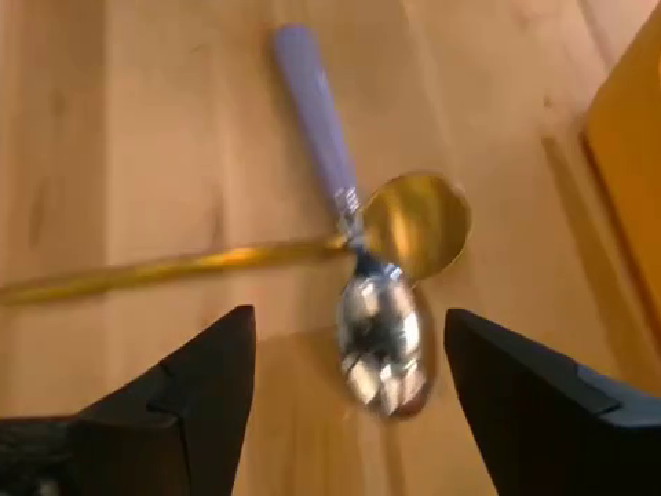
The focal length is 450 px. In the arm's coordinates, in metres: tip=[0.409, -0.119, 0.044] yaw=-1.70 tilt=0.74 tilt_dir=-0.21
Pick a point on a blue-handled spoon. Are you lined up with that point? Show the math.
Blue-handled spoon: at (379, 331)
Where the gripper would land if it went straight down: (342, 351)
Offset right in the image ≈ 0.010 m
Offset up in the image ≈ 0.005 m
Image right, in the arm's axes = (cos(yaw), sin(yaw)) = (cos(-1.70), sin(-1.70)) = (-0.129, -0.992)
Image up, in the arm's axes = (-sin(yaw), cos(yaw)) = (0.992, -0.129)
Move = offset right * image right + offset up * image up = 0.010 * (-0.129, -0.992) + 0.005 * (0.992, -0.129) = (0.004, -0.011) m
Goal = tip + move = (0.409, -0.119) + (0.004, -0.011) = (0.413, -0.130) m
Distance to move = sqrt(0.004^2 + (-0.011)^2) = 0.012 m
Lined up (within 0.02 m)? 0.012 < 0.02, so yes
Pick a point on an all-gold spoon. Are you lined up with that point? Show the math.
All-gold spoon: at (216, 262)
Where the gripper would land if it went straight down: (342, 351)
Offset right in the image ≈ -0.046 m
Offset up in the image ≈ 0.032 m
Image right, in the arm's axes = (cos(yaw), sin(yaw)) = (cos(-1.70), sin(-1.70)) = (-0.129, -0.992)
Image up, in the arm's axes = (-sin(yaw), cos(yaw)) = (0.992, -0.129)
Move = offset right * image right + offset up * image up = -0.046 * (-0.129, -0.992) + 0.032 * (0.992, -0.129) = (0.038, 0.042) m
Goal = tip + move = (0.409, -0.119) + (0.038, 0.042) = (0.447, -0.077) m
Distance to move = sqrt(0.038^2 + 0.042^2) = 0.057 m
Lined up (within 0.02 m)? 0.057 >= 0.02, so no
